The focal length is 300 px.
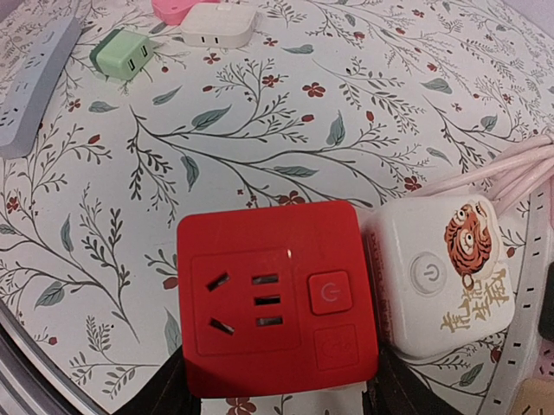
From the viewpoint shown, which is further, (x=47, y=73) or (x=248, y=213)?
(x=47, y=73)

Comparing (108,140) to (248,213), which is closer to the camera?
(248,213)

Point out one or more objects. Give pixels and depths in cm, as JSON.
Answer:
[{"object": "rounded white cube", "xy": [441, 277], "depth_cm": 8.7}, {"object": "glossy red square socket", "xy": [277, 306], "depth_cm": 8.3}]

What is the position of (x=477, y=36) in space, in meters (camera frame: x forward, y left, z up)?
(0.268, -0.249, 0.212)

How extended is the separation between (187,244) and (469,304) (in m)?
0.098

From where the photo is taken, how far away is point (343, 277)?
0.281 ft

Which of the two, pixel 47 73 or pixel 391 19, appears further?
pixel 391 19

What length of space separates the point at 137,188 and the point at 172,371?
0.145 metres

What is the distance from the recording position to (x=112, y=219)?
7.09 inches

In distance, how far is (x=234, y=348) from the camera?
0.257ft

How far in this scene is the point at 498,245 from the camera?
0.301 feet

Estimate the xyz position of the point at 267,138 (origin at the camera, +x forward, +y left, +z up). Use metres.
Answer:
(0.203, 0.008, 0.047)

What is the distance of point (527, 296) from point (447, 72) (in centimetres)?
21.6

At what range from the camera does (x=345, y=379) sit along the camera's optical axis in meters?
0.076

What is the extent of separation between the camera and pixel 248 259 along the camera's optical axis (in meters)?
0.087

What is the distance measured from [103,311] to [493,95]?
0.389 metres

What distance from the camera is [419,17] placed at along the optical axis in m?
0.268

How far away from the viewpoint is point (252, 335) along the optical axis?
8.0cm
